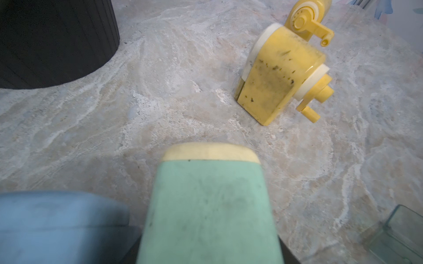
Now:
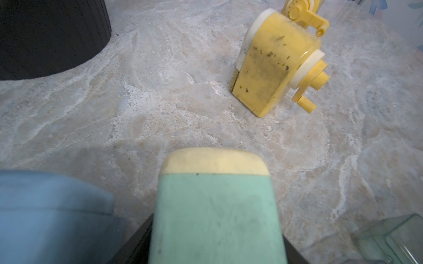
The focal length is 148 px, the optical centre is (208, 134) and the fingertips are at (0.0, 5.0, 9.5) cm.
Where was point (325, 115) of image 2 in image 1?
[328, 123]
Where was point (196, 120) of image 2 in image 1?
[202, 128]
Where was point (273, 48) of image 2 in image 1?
[278, 62]
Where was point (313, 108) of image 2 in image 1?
[317, 118]
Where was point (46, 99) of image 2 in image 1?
[59, 108]
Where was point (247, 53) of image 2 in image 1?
[252, 65]
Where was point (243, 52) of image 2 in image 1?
[249, 64]
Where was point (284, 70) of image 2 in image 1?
[289, 83]
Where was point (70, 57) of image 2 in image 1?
[81, 65]
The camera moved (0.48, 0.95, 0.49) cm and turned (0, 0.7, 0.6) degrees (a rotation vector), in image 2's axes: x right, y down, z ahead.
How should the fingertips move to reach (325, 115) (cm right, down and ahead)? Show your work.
Same point in image 1: (328, 123)
Lens distortion: small
Without the rotation = (328, 123) rotated by (0, -0.7, -0.6) degrees = (325, 122)
Parallax in y = 122 - 115 = 7 px, too small to triangulate
Depth ~ 21.0 cm
Right of the camera ~ 16.6 cm
Down from the camera ~ -2.5 cm
From the fingertips = (right, down, depth) - fingertips = (16.6, -2.5, 21.0) - (0.0, 5.0, 9.5) = (16.6, -7.5, 11.5) cm
Between the fingers? no
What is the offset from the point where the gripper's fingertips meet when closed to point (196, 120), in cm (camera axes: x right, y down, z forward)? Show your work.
Same point in image 1: (202, 128)
Lens distortion: small
Without the rotation = (202, 128) rotated by (0, -0.7, -0.6) degrees = (200, 128)
Parallax in y = 128 - 120 = 8 px, too small to triangulate
Depth ~ 17.4 cm
Right of the camera = (x - centre x) * depth / focal length = (196 - 208) * 17.4 / 148 = -1.4 cm
Down from the camera = (y - centre y) * depth / focal length = (120 - 134) * 17.4 / 148 = -1.6 cm
From the fingertips = (right, down, depth) - fingertips = (-1.4, -1.6, 17.4) - (0.0, 5.0, 9.5) = (-1.4, -6.6, 7.9) cm
Between the fingers? no
